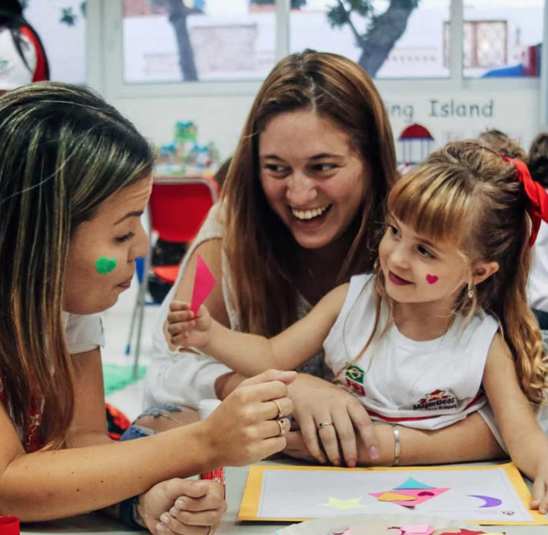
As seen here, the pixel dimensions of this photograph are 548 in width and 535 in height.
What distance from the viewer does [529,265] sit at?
1.46 m

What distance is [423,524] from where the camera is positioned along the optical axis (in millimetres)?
969

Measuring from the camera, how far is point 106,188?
1047 mm

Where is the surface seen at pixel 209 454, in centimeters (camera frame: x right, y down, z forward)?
(-7, 21, 96)

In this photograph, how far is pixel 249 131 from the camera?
1.61 m

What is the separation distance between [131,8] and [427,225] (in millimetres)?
5318

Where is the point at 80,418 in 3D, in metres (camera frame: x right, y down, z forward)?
(-0.28, 0.22, 1.20)

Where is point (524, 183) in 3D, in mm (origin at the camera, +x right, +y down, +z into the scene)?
(413, -139, 1385)

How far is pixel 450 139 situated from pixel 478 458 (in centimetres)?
469

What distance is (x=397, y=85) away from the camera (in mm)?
6004

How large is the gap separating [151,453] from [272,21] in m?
5.46

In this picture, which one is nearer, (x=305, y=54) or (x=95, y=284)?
(x=95, y=284)

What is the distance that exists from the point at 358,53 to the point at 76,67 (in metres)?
2.10

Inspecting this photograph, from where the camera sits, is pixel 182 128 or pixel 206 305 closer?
pixel 206 305

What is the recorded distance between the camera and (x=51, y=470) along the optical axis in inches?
37.7

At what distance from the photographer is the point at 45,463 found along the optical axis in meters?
0.96

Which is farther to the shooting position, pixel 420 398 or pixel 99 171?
pixel 420 398

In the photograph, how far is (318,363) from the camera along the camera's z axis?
5.37 ft

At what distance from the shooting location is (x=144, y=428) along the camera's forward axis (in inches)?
50.5

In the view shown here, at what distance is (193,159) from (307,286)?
177 inches

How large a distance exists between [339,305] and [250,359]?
18 centimetres

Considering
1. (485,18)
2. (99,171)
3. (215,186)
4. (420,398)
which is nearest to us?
(99,171)

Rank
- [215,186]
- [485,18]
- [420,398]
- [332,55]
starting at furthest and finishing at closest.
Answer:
1. [485,18]
2. [215,186]
3. [332,55]
4. [420,398]
